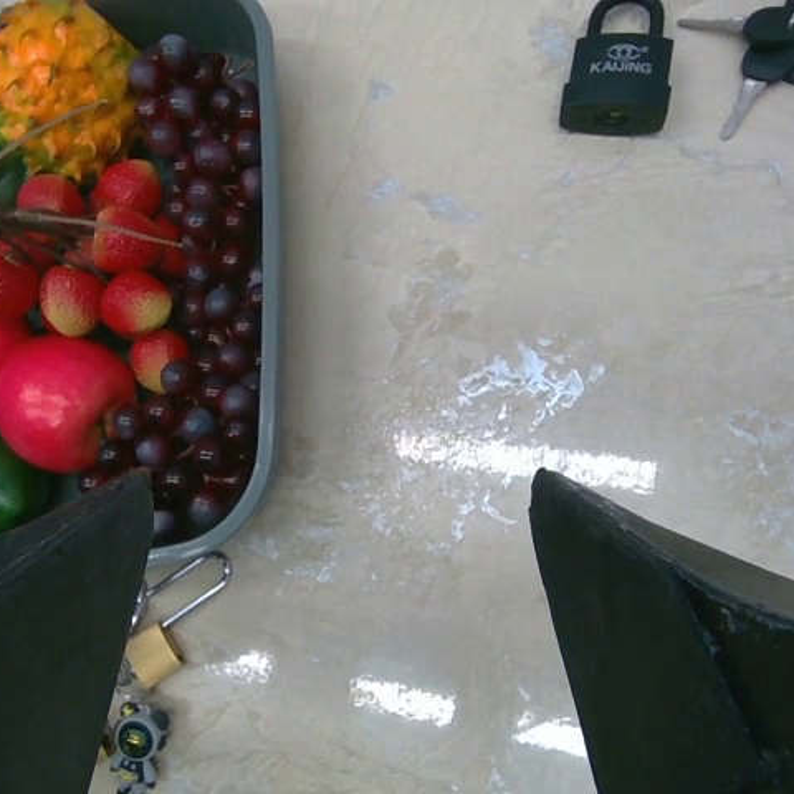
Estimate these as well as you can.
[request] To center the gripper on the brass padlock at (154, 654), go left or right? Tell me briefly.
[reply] The brass padlock at (154, 654)? left.
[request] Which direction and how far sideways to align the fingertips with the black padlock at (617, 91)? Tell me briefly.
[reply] For the black padlock at (617, 91): 15 cm to the right.
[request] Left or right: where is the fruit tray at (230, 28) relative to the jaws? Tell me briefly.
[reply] Left for the fruit tray.
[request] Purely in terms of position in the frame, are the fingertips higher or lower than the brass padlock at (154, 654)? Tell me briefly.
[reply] In the frame, the fingertips appear higher than the brass padlock at (154, 654).
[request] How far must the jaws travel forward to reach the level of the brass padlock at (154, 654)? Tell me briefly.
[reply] 5 cm or so.
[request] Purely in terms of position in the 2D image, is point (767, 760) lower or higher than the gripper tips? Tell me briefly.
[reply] Point (767, 760) is lower in the 2D image.
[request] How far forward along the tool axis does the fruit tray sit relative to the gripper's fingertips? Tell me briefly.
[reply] 36 cm ahead.
